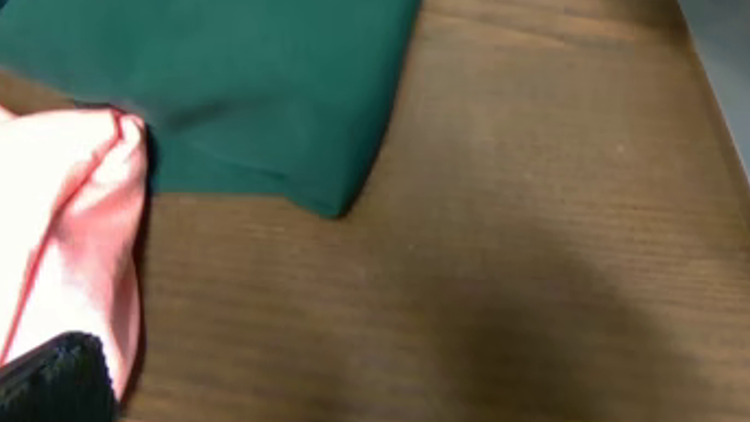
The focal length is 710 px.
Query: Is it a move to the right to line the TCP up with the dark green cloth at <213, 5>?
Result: No
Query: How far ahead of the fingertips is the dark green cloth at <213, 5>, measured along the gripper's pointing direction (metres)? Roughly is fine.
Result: 0.16 metres.
